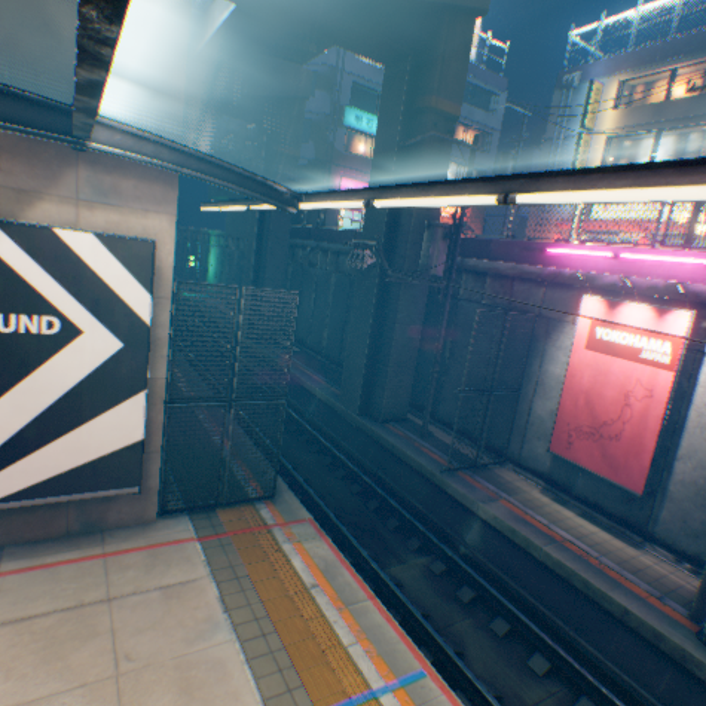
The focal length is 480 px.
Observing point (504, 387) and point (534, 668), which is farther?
point (504, 387)

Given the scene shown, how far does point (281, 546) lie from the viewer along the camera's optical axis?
9.50 m

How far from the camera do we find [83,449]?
7.96 m

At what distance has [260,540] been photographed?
9571mm

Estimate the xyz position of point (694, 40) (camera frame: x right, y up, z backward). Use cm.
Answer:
(1676, 1527, -2260)

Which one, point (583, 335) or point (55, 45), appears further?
point (583, 335)

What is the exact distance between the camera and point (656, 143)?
25.0 meters

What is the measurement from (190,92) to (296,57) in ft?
19.1

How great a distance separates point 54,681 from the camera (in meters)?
6.17

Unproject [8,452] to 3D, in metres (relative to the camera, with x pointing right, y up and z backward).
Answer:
(-5.22, -1.52, -7.45)

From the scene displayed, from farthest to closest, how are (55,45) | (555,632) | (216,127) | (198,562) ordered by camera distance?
(216,127) → (555,632) → (198,562) → (55,45)

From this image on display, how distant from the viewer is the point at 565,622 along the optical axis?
9840mm

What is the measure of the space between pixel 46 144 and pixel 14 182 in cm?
75

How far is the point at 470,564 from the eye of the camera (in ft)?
39.6

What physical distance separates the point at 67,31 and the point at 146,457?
711 centimetres

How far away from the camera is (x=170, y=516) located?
9.98m

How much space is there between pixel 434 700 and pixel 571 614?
15.8 feet

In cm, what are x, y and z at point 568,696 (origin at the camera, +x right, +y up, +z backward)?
(384, -609, -830)

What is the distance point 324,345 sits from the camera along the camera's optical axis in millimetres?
26270

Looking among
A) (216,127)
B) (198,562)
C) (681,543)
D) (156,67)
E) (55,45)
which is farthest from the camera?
(216,127)

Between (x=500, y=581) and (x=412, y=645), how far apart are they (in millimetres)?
4694

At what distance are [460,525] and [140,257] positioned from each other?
10.1 m

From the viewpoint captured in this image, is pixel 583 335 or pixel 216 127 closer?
pixel 583 335
